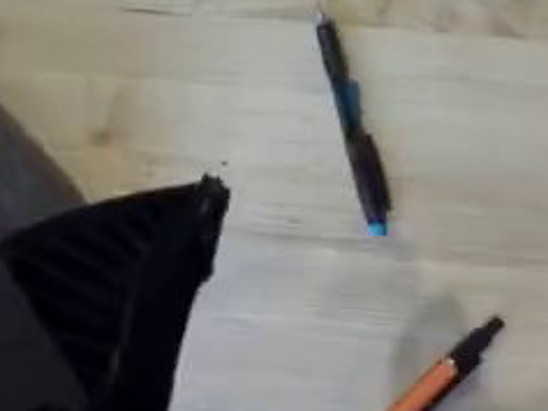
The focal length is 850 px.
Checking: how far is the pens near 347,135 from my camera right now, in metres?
That's 0.494 metres.
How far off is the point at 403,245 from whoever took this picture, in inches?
18.9 inches, roughly.
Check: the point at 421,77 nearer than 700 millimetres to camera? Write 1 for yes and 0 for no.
1
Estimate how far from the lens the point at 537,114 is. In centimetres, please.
That's 47.6 centimetres.
